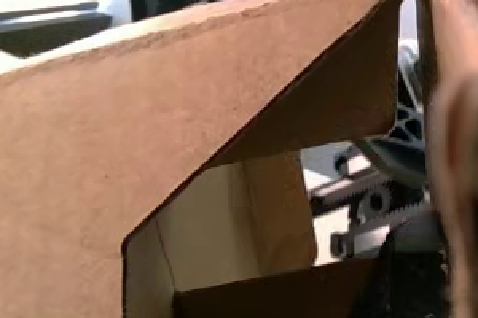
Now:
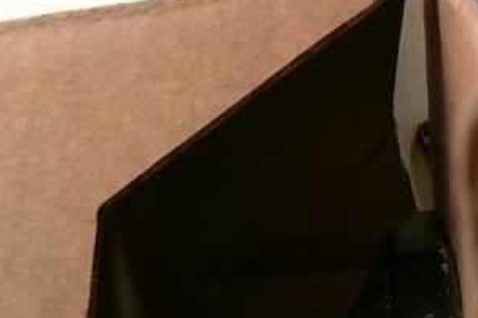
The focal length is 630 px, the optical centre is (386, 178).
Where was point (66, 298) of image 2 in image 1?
moved
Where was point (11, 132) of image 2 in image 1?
moved
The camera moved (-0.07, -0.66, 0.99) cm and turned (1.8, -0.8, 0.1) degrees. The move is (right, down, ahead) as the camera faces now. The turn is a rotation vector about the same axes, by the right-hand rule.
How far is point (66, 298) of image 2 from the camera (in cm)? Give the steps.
In image 1: it moved, so can't triangulate
Depth by eye ~ 6.7 cm
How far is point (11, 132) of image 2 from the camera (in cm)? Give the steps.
In image 1: it moved, so can't triangulate
Depth by eye ~ 6.8 cm
